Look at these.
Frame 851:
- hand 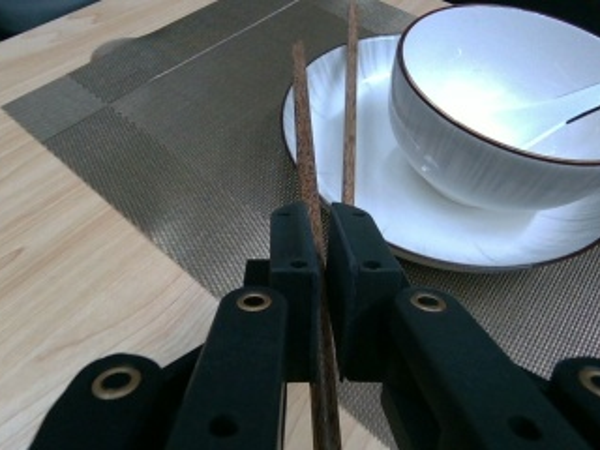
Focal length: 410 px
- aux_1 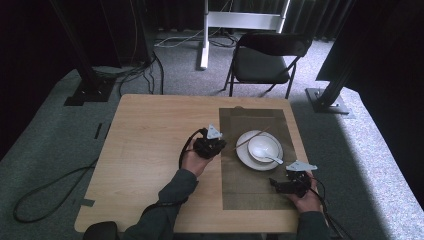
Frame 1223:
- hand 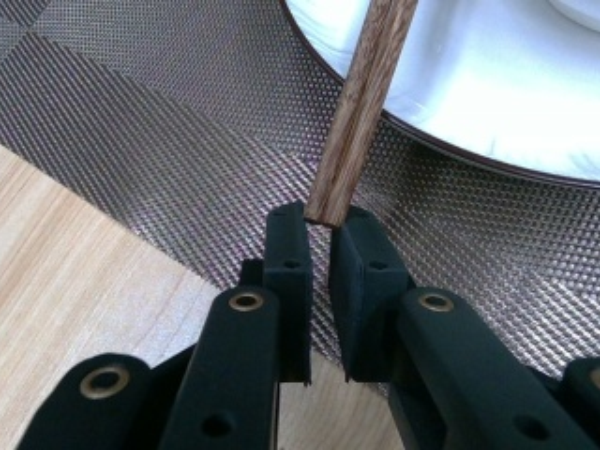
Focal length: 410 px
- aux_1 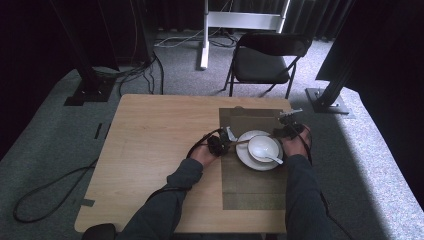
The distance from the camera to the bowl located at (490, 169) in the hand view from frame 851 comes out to 0.16 meters.
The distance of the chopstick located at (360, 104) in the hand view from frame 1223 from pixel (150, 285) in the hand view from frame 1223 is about 0.09 meters.
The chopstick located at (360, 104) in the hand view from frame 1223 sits 0.09 meters from the camera.
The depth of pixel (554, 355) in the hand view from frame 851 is 0.19 meters.
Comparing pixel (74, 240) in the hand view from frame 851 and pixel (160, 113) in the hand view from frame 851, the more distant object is pixel (160, 113) in the hand view from frame 851.
